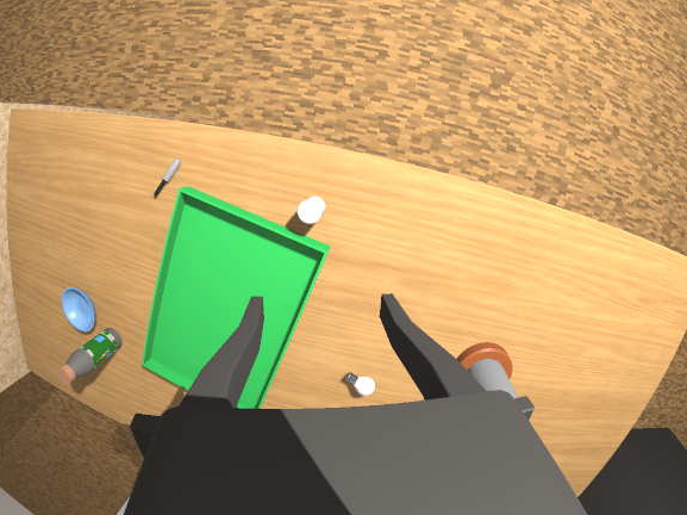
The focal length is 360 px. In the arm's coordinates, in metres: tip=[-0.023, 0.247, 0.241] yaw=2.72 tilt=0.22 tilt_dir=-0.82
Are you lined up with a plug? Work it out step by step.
Plug: at (168, 174)
Going straight down, the gripper lands at: (355, 206)
Error right in the picture: about -0.250 m
Error up in the picture: about 0.042 m
Picture right, in the arm's axes = (cos(yaw), sin(yaw)) = (cos(2.72), sin(2.72)) = (-0.912, 0.409)
Picture up, in the arm's axes = (-sin(yaw), cos(yaw)) = (-0.409, -0.912)
Move = error right * picture right + error up * picture up = -0.250 * (-0.912, 0.409) + 0.042 * (-0.409, -0.912) = (0.211, -0.141) m
Goal = tip + move = (-0.023, 0.247) + (0.211, -0.141) = (0.188, 0.106) m
Distance to move = sqrt(0.211^2 + (-0.141)^2) = 0.254 m
Lined up (within 0.02 m)? 0.254 >= 0.02, so no
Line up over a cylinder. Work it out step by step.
Cylinder: at (311, 210)
Going straight down, the gripper lands at: (355, 206)
Error right in the picture: about -0.048 m
Error up in the picture: about 0.000 m
Picture right, in the arm's axes = (cos(yaw), sin(yaw)) = (cos(2.72), sin(2.72)) = (-0.912, 0.409)
Picture up, in the arm's axes = (-sin(yaw), cos(yaw)) = (-0.409, -0.912)
Move = error right * picture right + error up * picture up = -0.048 * (-0.912, 0.409) + 0.000 * (-0.409, -0.912) = (0.044, -0.020) m
Goal = tip + move = (-0.023, 0.247) + (0.044, -0.020) = (0.021, 0.227) m
Distance to move = sqrt(0.044^2 + (-0.020)^2) = 0.048 m
Lined up to begin with (within 0.02 m)? 0.048 >= 0.02, so no
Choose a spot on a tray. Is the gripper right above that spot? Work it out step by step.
Tray: at (223, 286)
Going straight down, the gripper lands at: (355, 206)
Error right in the picture: about -0.180 m
Error up in the picture: about -0.116 m
Picture right, in the arm's axes = (cos(yaw), sin(yaw)) = (cos(2.72), sin(2.72)) = (-0.912, 0.409)
Picture up, in the arm's axes = (-sin(yaw), cos(yaw)) = (-0.409, -0.912)
Move = error right * picture right + error up * picture up = -0.180 * (-0.912, 0.409) + (-0.116) * (-0.409, -0.912) = (0.212, 0.032) m
Goal = tip + move = (-0.023, 0.247) + (0.212, 0.032) = (0.189, 0.279) m
Distance to move = sqrt(0.212^2 + 0.032^2) = 0.214 m
Lined up (within 0.02 m)? 0.214 >= 0.02, so no
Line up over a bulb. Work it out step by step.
Bulb: at (361, 384)
Going straight down, the gripper lands at: (355, 206)
Error right in the picture: about 0.018 m
Error up in the picture: about -0.243 m
Picture right, in the arm's axes = (cos(yaw), sin(yaw)) = (cos(2.72), sin(2.72)) = (-0.912, 0.409)
Picture up, in the arm's axes = (-sin(yaw), cos(yaw)) = (-0.409, -0.912)
Move = error right * picture right + error up * picture up = 0.018 * (-0.912, 0.409) + (-0.243) * (-0.409, -0.912) = (0.083, 0.229) m
Goal = tip + move = (-0.023, 0.247) + (0.083, 0.229) = (0.060, 0.476) m
Distance to move = sqrt(0.083^2 + 0.229^2) = 0.244 m
Lined up to begin with (within 0.02 m)? 0.244 >= 0.02, so no
